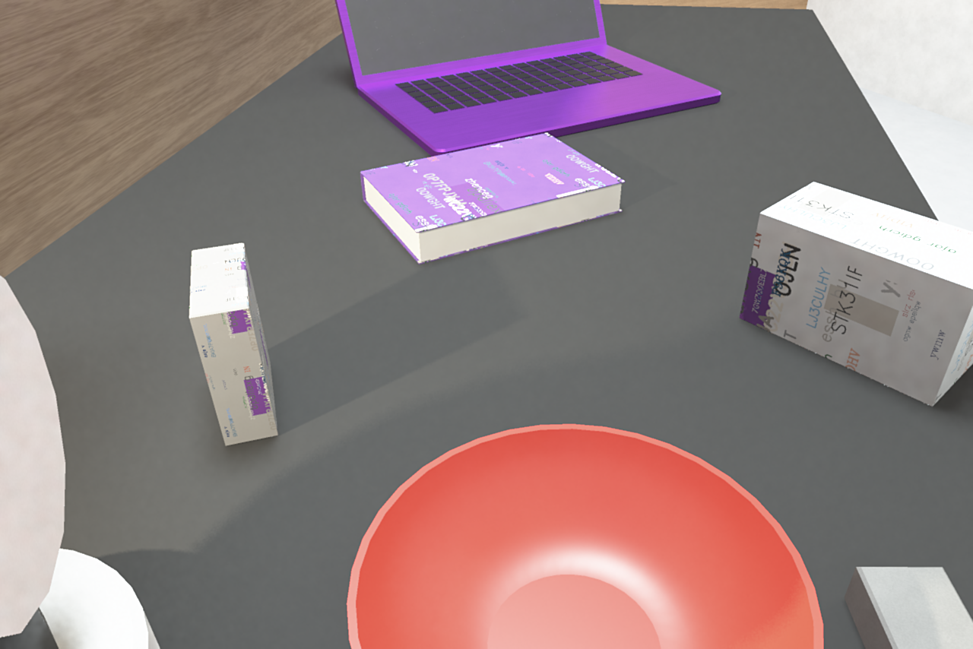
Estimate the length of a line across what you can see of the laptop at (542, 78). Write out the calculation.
Actual size ≈ 38.1 cm
Endpoints: (353, 78), (687, 78)
Size in pixels = 687 - 353 = 334 px
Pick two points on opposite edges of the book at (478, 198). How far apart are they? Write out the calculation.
Actual size ≈ 19.0 cm
Endpoints: (380, 219), (610, 172)
Size in pixels = sqrt((610 - 380)^2 + (219 - 172)^2) = 235 px
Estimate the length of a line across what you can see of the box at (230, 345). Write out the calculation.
Actual size ≈ 10.5 cm
Endpoints: (209, 247), (251, 440)
Size in pixels = sqrt((251 - 209)^2 + (440 - 247)^2) = 198 px
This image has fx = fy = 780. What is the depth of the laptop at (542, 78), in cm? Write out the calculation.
Depth = focal length * actual size / size in pixels = 780 * 38.1 / 334 = 89.0 cm
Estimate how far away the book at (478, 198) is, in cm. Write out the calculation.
Depth = focal length * actual size / size in pixels = 780 * 19.0 / 235 = 63.1 cm
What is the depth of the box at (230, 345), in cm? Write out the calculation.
Depth = focal length * actual size / size in pixels = 780 * 10.5 / 198 = 41.4 cm
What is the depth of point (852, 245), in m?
0.42
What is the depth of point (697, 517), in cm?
33.1
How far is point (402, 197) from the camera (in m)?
0.60
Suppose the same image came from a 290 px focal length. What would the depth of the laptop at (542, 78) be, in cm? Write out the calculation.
Depth = focal length * actual size / size in pixels = 290 * 38.1 / 334 = 33.1 cm
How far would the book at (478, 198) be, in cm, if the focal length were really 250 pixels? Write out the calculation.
Depth = focal length * actual size / size in pixels = 250 * 19.0 / 235 = 20.2 cm
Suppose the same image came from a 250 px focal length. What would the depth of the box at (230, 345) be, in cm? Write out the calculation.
Depth = focal length * actual size / size in pixels = 250 * 10.5 / 198 = 13.3 cm
